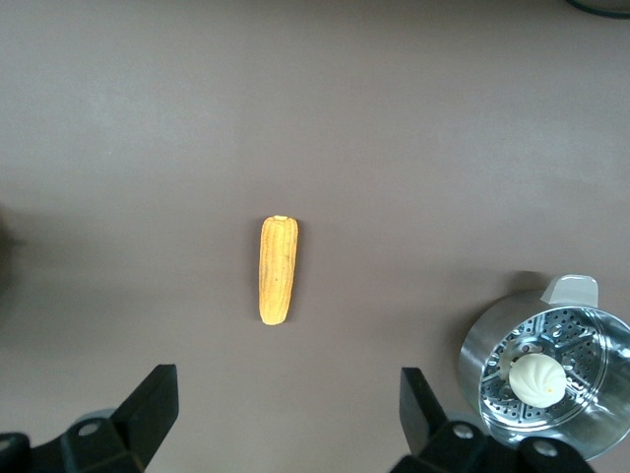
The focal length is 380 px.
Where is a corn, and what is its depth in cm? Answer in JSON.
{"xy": [279, 236], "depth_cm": 51.6}
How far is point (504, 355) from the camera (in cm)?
59.3
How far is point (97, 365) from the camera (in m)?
0.583
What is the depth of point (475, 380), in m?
0.527
